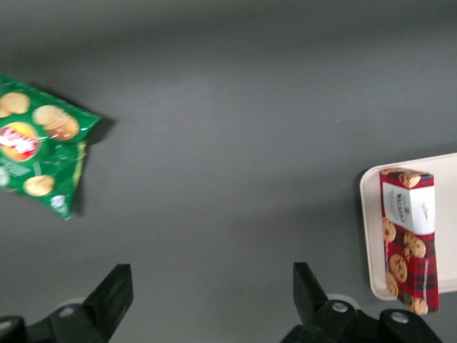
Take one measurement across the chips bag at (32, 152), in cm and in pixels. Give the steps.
Actual size ≈ 18.7 cm
Edges: (20, 193), (51, 94)
Size in the image = √((51 - 20)² + (193 - 94)²) = 104 px
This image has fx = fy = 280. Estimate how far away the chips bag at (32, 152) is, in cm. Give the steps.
Distance = focal length · actual size / size in the image = 280 · 18.7 / 104 = 50.3 cm
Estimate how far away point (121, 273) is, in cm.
13.5
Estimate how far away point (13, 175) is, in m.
0.479
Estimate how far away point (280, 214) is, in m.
0.522
